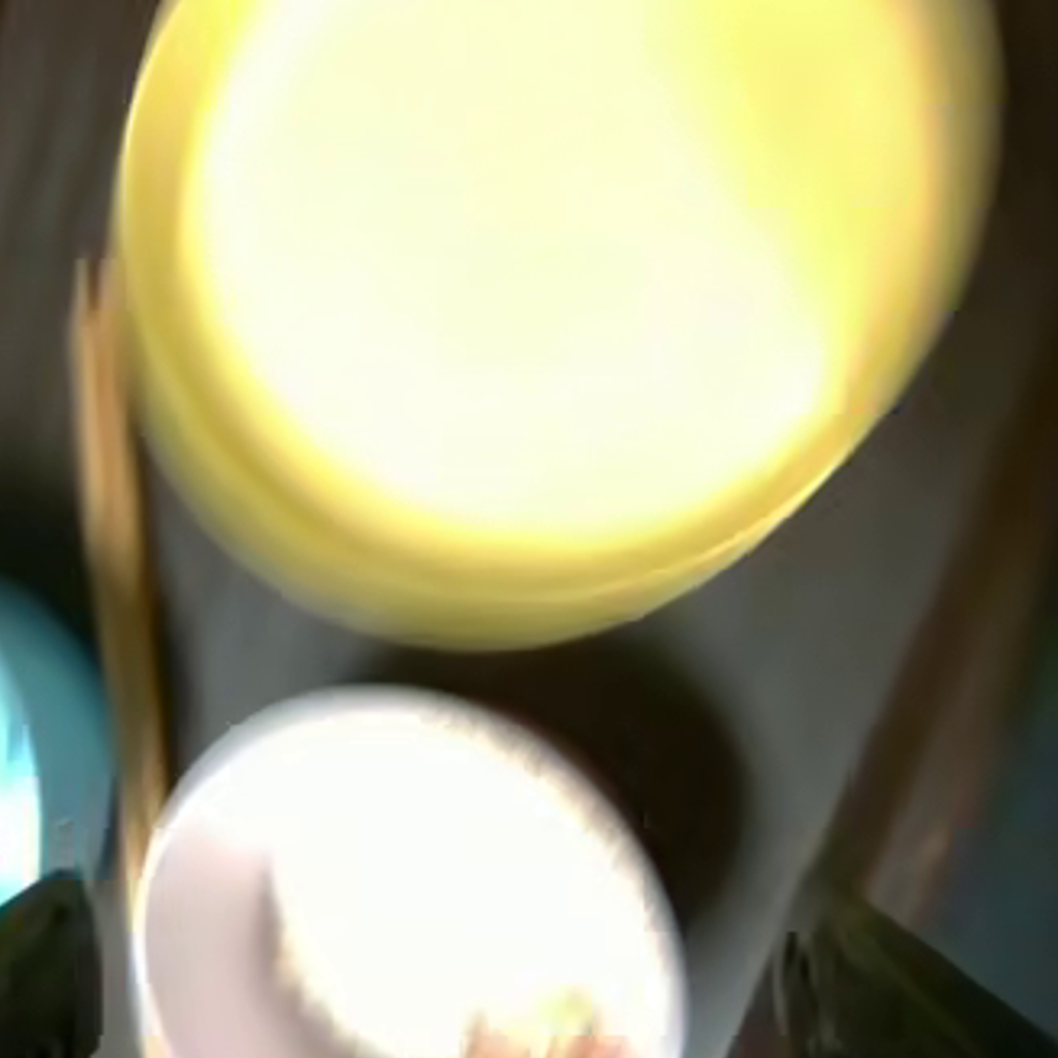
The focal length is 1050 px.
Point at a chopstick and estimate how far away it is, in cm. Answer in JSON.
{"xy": [108, 473], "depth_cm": 27.9}
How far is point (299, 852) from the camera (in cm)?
27.4
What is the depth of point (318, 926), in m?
0.273
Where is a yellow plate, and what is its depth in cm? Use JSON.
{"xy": [548, 237], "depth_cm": 23.6}
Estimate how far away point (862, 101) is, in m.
0.210
